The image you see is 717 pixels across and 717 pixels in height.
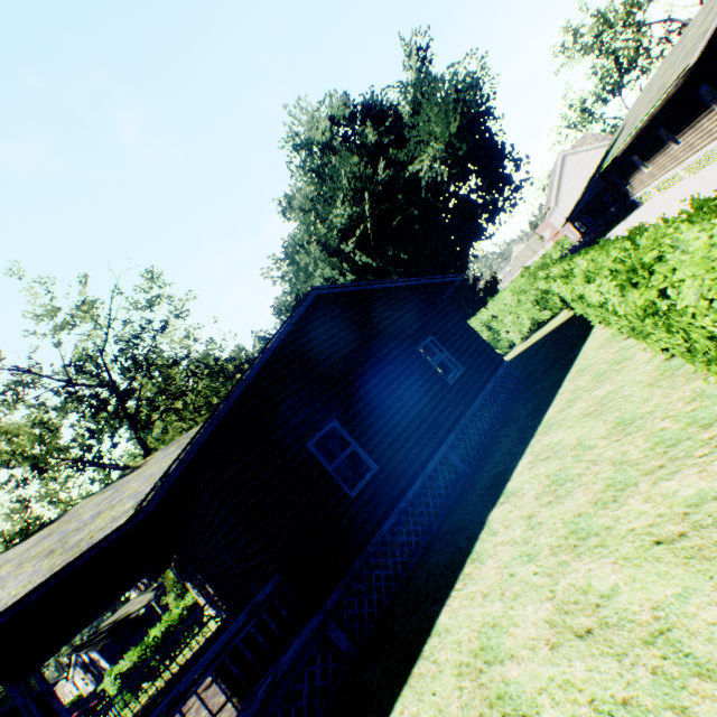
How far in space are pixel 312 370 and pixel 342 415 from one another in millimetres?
1415

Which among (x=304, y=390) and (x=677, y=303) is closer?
(x=677, y=303)

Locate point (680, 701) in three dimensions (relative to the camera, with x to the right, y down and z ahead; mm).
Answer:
(2385, 2542, 2654)

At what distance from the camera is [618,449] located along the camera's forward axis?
566cm

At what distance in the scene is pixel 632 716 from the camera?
9.19ft

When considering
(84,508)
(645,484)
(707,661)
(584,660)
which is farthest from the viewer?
(84,508)

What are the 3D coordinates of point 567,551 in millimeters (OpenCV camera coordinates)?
(2762, 2554, 4738)

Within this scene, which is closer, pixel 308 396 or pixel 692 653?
pixel 692 653

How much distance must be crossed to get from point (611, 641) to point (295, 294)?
3434cm

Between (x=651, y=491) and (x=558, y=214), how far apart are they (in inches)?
2371

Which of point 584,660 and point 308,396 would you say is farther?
point 308,396

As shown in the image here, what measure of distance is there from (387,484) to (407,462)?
0.87 m

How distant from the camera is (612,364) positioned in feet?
27.9

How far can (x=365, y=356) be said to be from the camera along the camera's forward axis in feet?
34.1

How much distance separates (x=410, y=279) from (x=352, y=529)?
8.09m

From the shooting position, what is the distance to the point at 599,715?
2971mm

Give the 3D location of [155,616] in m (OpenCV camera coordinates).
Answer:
(-27.54, 34.98, 48.56)

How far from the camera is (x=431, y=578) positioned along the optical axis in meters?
6.84

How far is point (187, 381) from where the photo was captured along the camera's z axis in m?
58.5

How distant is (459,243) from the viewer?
34.2 metres

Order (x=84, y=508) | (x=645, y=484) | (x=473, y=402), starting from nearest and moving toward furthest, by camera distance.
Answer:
(x=645, y=484), (x=84, y=508), (x=473, y=402)

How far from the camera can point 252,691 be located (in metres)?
5.72

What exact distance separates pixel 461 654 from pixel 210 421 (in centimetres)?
550
